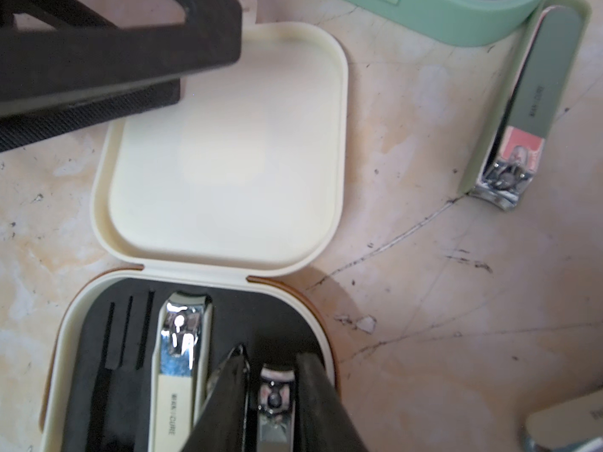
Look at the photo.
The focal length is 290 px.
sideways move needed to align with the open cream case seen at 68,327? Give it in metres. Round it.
0.08 m to the left
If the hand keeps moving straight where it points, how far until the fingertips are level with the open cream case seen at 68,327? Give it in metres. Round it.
0.02 m
